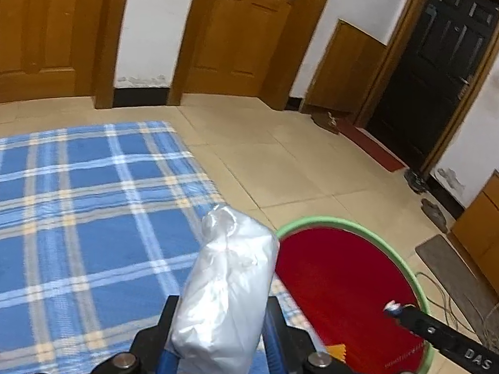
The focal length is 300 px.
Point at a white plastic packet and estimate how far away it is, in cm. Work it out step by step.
Pixel: (227, 296)
Endpoints: (184, 287), (265, 309)
Size in the image = sqrt((265 - 184)^2 + (309 - 287)^2) = 84 px
True size ≈ 3.1 cm
Distance = focal length * true size / size in the image = 300 * 3.1 / 84 = 11.1 cm
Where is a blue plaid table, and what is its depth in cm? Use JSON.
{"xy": [61, 209], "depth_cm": 24.3}
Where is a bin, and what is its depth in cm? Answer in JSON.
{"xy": [345, 291], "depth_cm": 43.1}
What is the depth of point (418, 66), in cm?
194.8
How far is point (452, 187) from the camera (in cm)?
189.1
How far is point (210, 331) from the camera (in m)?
0.09
